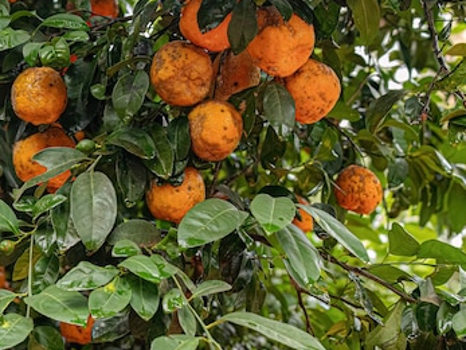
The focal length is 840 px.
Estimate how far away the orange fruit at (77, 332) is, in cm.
101.1
